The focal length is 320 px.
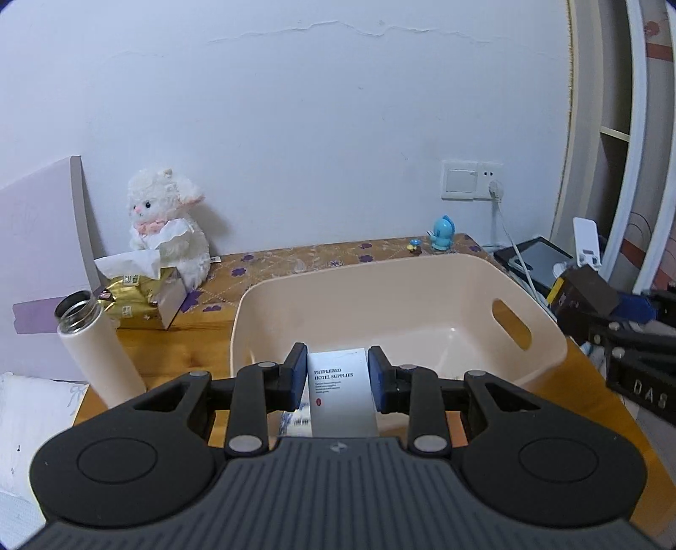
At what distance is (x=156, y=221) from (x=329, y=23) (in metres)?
0.487

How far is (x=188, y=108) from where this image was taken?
0.488m

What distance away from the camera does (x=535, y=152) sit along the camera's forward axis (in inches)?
25.54

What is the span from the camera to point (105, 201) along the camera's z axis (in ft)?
1.768

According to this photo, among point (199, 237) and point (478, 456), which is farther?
point (199, 237)

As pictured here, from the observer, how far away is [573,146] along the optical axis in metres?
0.626

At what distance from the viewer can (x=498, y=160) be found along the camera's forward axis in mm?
648

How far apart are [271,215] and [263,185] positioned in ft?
0.213

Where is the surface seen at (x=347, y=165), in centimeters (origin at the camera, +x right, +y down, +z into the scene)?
(1.5, -22.4, 60.8)

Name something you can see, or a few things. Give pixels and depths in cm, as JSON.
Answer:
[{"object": "bin", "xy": [422, 291], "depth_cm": 39.9}, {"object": "flask", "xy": [99, 343], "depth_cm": 25.9}, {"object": "lamb", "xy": [168, 224], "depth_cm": 48.9}, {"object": "table", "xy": [198, 351], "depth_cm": 41.5}, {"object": "patterned cloth", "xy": [320, 253], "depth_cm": 65.4}, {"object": "peach basket", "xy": [545, 334], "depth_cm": 27.0}]

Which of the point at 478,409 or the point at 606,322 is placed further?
the point at 606,322

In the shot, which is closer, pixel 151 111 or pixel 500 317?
pixel 500 317

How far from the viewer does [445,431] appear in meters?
0.064

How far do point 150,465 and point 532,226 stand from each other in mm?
941

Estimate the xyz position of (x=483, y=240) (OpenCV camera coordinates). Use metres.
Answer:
(0.375, -0.093, 0.758)

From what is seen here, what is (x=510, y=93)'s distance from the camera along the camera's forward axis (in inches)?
22.10

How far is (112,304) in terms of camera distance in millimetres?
430

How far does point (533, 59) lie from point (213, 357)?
2.990 ft
